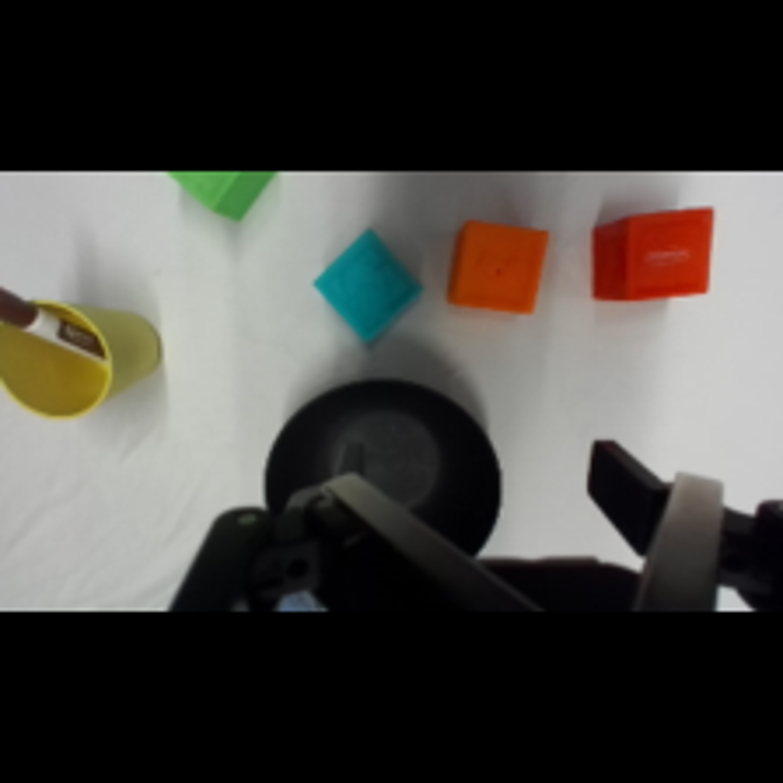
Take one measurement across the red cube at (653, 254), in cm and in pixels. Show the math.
Real size ≈ 5.4 cm
Opposite edges: (653, 214), (653, 298)
Size in the image = 298 − 214 = 84 px
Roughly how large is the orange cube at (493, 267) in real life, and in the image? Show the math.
Real size ≈ 5.9 cm
Opposite edges: (454, 261), (541, 275)
Size in the image = √((541 − 454)² + (275 − 261)²) = 88 px
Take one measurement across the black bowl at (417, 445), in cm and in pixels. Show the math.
Real size ≈ 16.2 cm
Opposite edges: (281, 434), (496, 480)
Size in the image = √((496 − 281)² + (480 − 434)²) = 220 px
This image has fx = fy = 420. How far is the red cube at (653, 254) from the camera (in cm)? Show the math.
Depth = focal length × real size ÷ size in the image = 420 × 5.4 ÷ 84 = 27.0 cm
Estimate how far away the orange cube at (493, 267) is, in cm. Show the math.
Depth = focal length × real size ÷ size in the image = 420 × 5.9 ÷ 88 = 28.2 cm
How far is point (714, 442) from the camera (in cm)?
35.8
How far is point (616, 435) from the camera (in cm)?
35.8
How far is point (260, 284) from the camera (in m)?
0.336
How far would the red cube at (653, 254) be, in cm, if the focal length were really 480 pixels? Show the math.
Depth = focal length × real size ÷ size in the image = 480 × 5.4 ÷ 84 = 30.9 cm
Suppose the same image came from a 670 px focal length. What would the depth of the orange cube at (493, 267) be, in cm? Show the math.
Depth = focal length × real size ÷ size in the image = 670 × 5.9 ÷ 88 = 44.9 cm
